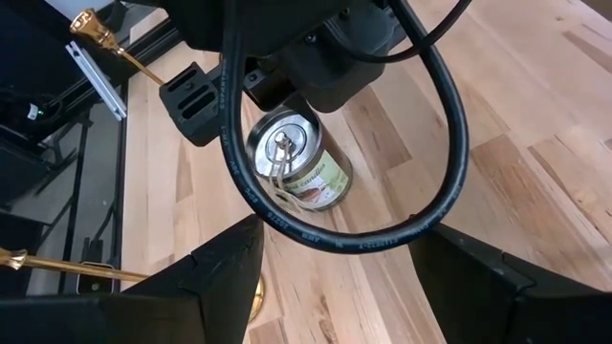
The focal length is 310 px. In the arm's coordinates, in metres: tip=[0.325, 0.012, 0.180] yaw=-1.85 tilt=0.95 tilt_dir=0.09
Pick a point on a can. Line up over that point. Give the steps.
Can: pixel (290, 141)
Going straight down, the gripper lands at: (426, 291)
Gap right in the picture ≈ -0.078 m
Gap up in the picture ≈ 0.114 m
Picture right, in the arm's axes = (cos(yaw), sin(yaw)) = (cos(-1.85), sin(-1.85)) = (-0.276, -0.961)
Picture up, in the arm's axes = (-sin(yaw), cos(yaw)) = (0.961, -0.276)
Move = gap right × picture right + gap up × picture up = -0.078 × (-0.276, -0.961) + 0.114 × (0.961, -0.276) = (0.131, 0.043) m
Goal = tip + move = (0.325, 0.012) + (0.131, 0.043) = (0.456, 0.055) m
Length of the move = √(0.131² + 0.043²) = 0.138 m
Lined up before moving (within 0.02 m)? 0.138 ≥ 0.02, so no
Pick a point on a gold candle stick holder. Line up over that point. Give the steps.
Gold candle stick holder: pixel (86, 27)
Going straight down, the gripper lands at: (426, 291)
Gap right in the picture ≈ -0.256 m
Gap up in the picture ≈ 0.239 m
Picture right, in the arm's axes = (cos(yaw), sin(yaw)) = (cos(-1.85), sin(-1.85)) = (-0.276, -0.961)
Picture up, in the arm's axes = (-sin(yaw), cos(yaw)) = (0.961, -0.276)
Move = gap right × picture right + gap up × picture up = -0.256 × (-0.276, -0.961) + 0.239 × (0.961, -0.276) = (0.300, 0.180) m
Goal = tip + move = (0.325, 0.012) + (0.300, 0.180) = (0.625, 0.192) m
Length of the move = √(0.300² + 0.180²) = 0.350 m
Lined up before moving (within 0.02 m)? 0.350 ≥ 0.02, so no
